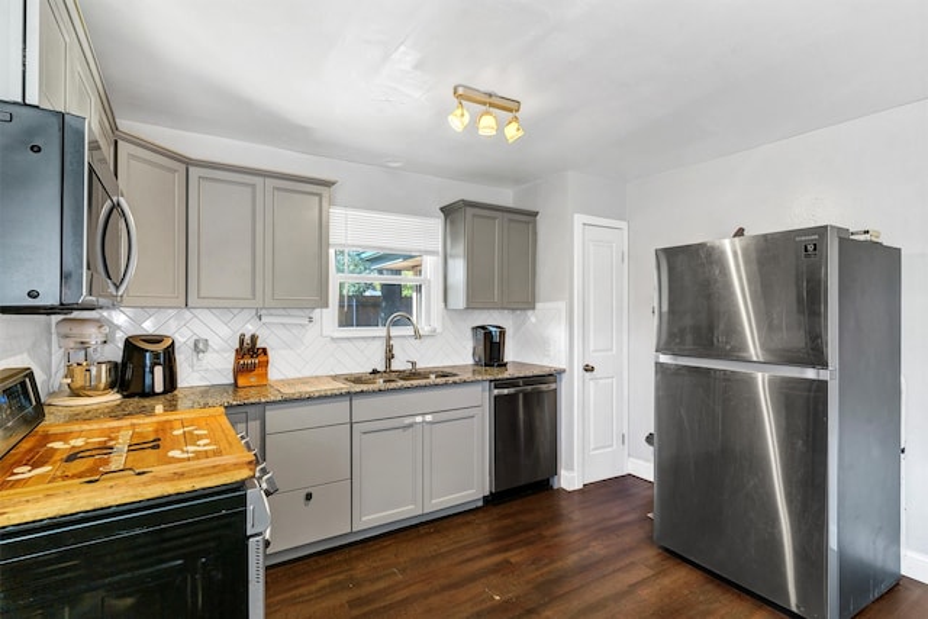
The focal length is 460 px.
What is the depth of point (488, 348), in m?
3.777
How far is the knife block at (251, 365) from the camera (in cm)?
280.7
